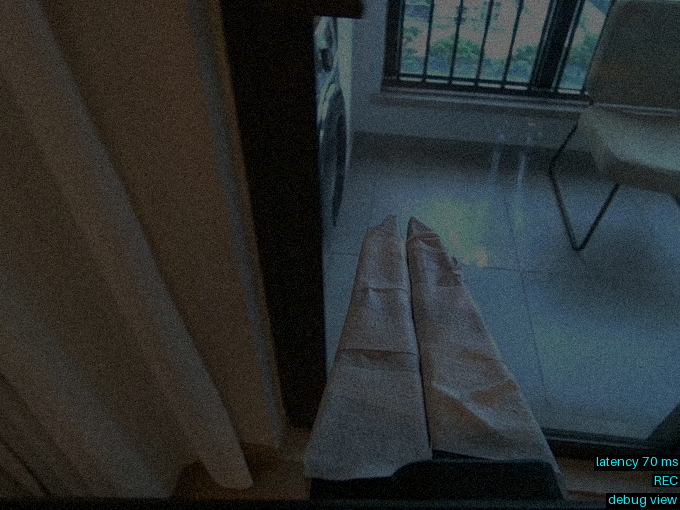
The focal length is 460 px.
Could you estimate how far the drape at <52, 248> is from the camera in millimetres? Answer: 621 mm
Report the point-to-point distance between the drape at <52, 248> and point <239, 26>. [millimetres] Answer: 377 mm
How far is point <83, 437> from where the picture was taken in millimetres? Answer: 737 mm
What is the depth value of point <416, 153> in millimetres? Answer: 1957 mm
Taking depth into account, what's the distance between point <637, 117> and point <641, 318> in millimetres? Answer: 697 mm
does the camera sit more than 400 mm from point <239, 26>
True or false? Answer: true
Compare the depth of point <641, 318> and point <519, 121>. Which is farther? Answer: point <519, 121>
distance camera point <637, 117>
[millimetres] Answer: 1508 mm
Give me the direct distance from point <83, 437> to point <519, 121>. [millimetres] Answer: 1824 mm
